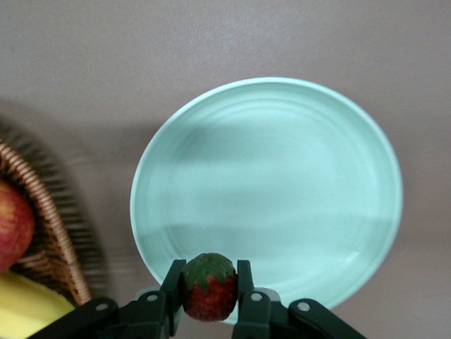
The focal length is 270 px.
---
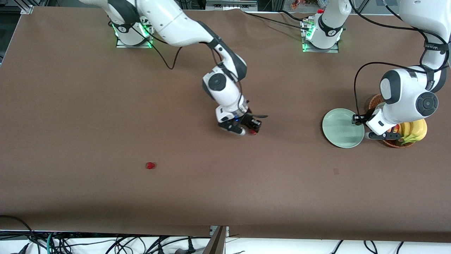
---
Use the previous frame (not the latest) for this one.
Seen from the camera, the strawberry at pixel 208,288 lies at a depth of 5.2in.
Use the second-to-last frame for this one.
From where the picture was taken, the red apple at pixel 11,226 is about 6.9in away.
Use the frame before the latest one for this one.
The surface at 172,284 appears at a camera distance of 5.2in.
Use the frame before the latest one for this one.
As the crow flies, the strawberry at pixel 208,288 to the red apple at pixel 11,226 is 5.5in.
